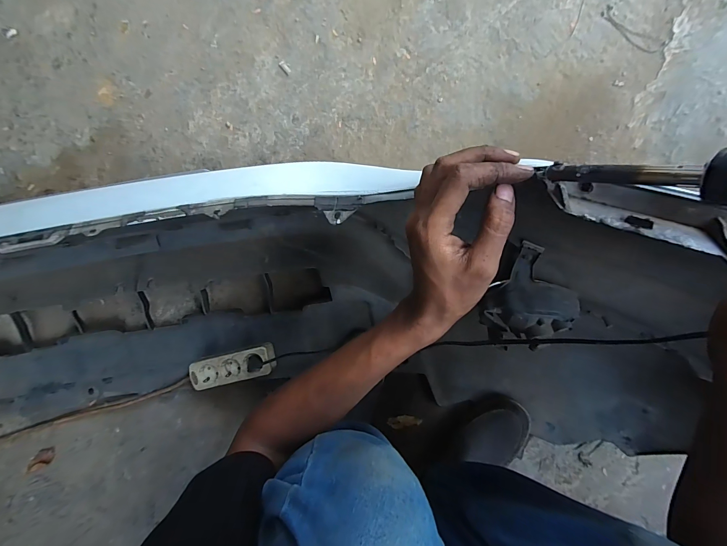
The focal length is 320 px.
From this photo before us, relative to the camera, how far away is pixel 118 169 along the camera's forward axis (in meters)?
0.640

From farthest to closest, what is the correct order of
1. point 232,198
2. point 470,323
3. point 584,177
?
point 470,323, point 232,198, point 584,177

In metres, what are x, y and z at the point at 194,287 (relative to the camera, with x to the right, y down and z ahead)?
(-0.334, 0.030, 0.637)

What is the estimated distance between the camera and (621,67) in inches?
23.58

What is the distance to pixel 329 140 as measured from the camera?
2.058ft

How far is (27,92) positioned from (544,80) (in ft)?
3.334

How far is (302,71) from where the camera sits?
0.625 m

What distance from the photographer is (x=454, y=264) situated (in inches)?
9.91

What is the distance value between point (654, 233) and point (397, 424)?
53.7 cm

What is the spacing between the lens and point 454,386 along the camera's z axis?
60.8 centimetres

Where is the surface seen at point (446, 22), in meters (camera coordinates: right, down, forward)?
(0.156, -0.471, 0.605)

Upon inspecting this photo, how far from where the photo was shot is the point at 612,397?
0.559 metres

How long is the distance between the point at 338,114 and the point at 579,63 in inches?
18.26

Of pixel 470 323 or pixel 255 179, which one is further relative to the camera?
pixel 470 323

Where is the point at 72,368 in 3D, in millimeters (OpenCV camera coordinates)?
(-591, 194, 652)

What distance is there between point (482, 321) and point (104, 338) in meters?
0.728

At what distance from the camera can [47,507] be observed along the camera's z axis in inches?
26.43

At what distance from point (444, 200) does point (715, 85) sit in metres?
0.710

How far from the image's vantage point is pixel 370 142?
0.629 metres

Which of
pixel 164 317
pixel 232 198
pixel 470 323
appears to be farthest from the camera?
pixel 164 317

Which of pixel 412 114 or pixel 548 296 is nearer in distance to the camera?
pixel 548 296

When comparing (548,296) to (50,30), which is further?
(50,30)

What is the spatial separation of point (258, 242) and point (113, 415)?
478mm
